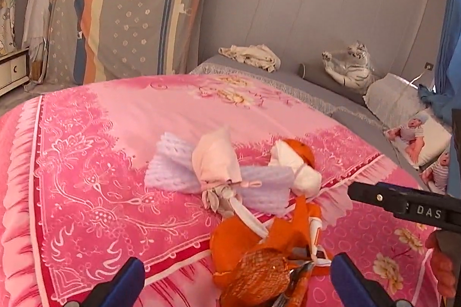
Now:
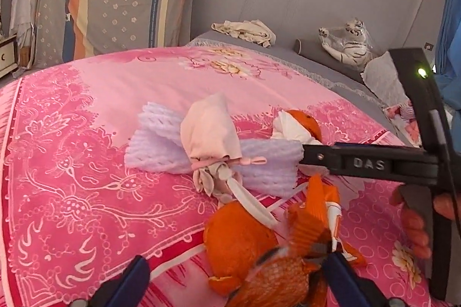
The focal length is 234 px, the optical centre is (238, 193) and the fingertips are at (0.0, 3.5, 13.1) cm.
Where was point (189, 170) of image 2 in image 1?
[198, 190]
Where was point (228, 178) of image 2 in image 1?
[230, 197]
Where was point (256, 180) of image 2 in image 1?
[253, 200]
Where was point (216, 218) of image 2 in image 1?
[219, 229]
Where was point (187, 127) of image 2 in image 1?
[198, 155]
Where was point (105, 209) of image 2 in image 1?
[129, 219]
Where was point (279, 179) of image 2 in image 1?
[274, 199]
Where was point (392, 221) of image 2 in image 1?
[376, 236]
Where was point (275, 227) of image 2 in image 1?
[267, 237]
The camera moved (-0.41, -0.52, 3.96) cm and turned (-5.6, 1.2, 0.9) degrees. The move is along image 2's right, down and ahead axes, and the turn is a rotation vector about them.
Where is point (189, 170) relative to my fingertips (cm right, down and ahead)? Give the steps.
Same point in image 1: (198, 190)
Lens distortion: small
Without the rotation = (198, 190) rotated by (5.6, -1.2, -0.9) degrees = (192, 168)
Shift in x = 192 - 189 = 3 px, too small to triangulate
Depth by eye ≈ 19.1 cm
Right of the camera = (x - centre x) * depth / focal length = (189 - 238) * 19.1 / 234 = -4.0 cm
Down from the camera = (y - centre y) * depth / focal length = (170 - 193) * 19.1 / 234 = -1.9 cm
From the fingertips = (right, down, depth) - fingertips = (-4.0, -1.9, 19.1) - (0.0, 3.5, 13.1) = (-4.0, -5.4, 6.0) cm
Between the fingers? no
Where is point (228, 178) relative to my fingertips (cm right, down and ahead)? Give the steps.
Same point in image 1: (230, 197)
Lens distortion: small
Without the rotation = (230, 197) rotated by (5.6, -1.2, -0.9) degrees = (225, 174)
Shift in y = 174 - 178 = -4 px, too small to triangulate
Depth by eye ≈ 15.4 cm
Right of the camera = (x - centre x) * depth / focal length = (228 - 238) * 15.4 / 234 = -0.7 cm
Down from the camera = (y - centre y) * depth / focal length = (178 - 193) * 15.4 / 234 = -1.0 cm
From the fingertips = (right, down, depth) - fingertips = (-0.7, -1.0, 15.4) - (0.0, 3.5, 13.1) = (-0.7, -4.5, 2.3) cm
Between the fingers? no
